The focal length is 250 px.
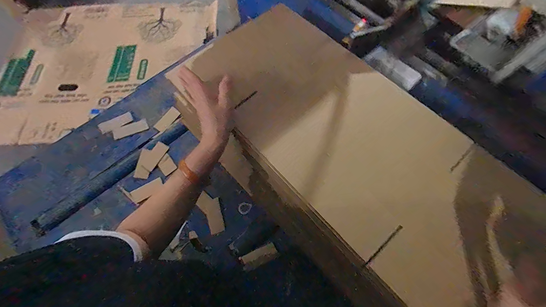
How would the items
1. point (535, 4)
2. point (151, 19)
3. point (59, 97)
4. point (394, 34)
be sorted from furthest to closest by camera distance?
point (151, 19) > point (59, 97) > point (394, 34) > point (535, 4)

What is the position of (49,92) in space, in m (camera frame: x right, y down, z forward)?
(-1.248, -0.340, 1.374)

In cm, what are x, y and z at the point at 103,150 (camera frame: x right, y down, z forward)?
(-44.2, -0.8, 64.3)

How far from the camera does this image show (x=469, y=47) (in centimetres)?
42.6

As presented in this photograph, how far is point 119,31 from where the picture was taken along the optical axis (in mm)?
1447

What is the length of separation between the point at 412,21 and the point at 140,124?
673mm

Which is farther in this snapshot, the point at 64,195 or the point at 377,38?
the point at 64,195

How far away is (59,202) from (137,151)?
206mm

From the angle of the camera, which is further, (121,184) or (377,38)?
(121,184)

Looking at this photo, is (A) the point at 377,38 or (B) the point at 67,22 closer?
(A) the point at 377,38

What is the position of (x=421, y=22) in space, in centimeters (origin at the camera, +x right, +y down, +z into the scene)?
(26.6, -23.6, 44.2)

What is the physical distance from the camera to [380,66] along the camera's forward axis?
1.607 ft

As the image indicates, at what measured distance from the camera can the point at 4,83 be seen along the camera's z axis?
1.266 metres

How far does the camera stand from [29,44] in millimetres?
1268

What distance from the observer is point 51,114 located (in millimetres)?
1307

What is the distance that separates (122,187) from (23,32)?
1.304 meters

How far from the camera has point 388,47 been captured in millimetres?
476

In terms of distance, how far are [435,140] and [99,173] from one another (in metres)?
0.750

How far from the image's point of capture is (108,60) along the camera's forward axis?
1463mm

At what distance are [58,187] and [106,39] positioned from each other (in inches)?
47.54

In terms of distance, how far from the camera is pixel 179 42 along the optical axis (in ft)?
5.043

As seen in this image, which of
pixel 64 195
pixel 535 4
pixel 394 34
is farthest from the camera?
pixel 64 195

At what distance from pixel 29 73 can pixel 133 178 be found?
1.240 metres
